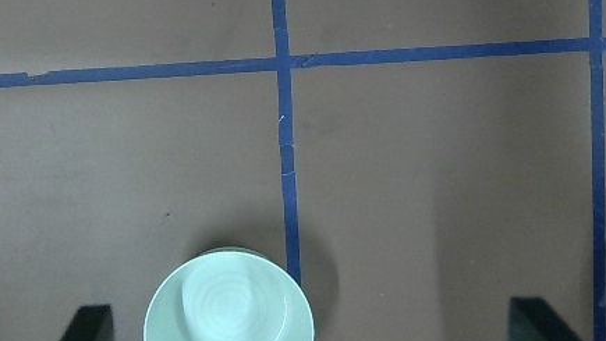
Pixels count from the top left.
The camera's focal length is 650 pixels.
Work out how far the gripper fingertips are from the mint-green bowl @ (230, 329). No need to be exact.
14 inches
